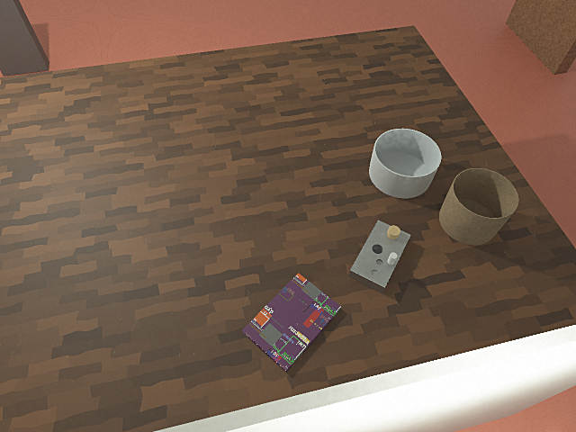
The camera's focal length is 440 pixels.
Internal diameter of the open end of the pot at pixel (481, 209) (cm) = 13.7
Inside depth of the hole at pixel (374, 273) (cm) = 0.4
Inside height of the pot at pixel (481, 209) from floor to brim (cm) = 10.8
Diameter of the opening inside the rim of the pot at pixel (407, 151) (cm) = 15.6
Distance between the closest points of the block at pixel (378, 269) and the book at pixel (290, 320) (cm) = 7.3
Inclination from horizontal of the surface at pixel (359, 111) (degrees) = 0
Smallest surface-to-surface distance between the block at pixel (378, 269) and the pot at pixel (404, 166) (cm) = 10.2
